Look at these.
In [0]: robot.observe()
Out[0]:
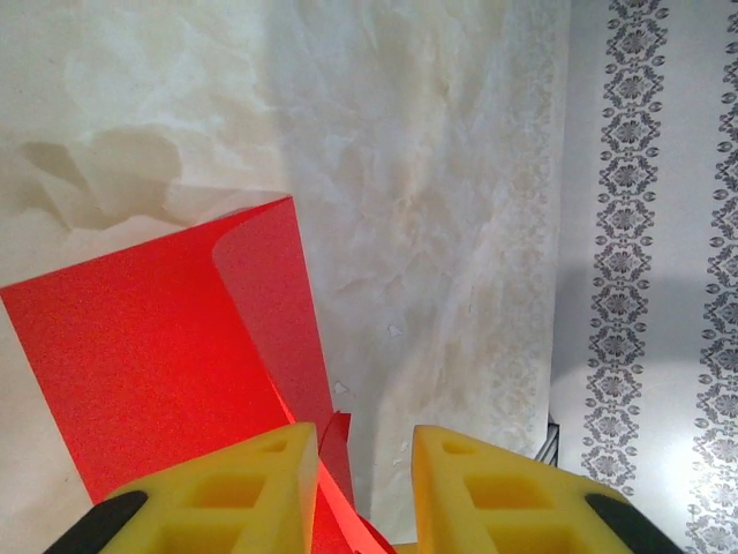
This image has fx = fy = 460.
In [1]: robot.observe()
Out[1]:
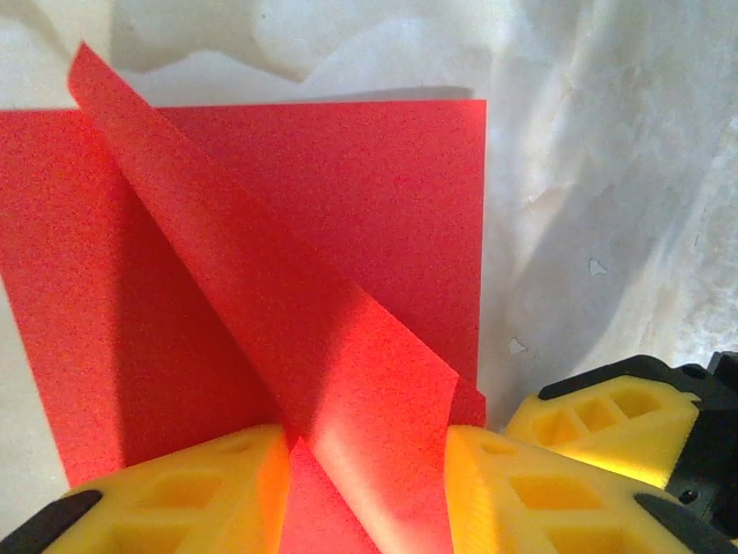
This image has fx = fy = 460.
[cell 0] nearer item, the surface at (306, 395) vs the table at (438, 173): The surface at (306, 395).
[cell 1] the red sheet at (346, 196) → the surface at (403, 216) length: 0.6 inches.
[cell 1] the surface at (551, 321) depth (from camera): 6.2 inches.
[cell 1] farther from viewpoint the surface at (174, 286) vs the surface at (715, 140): The surface at (715, 140).
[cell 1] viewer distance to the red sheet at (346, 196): 3.6 inches.
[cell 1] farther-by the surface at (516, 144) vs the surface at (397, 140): 1.0 inches.
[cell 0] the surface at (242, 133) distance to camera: 6.0 inches.
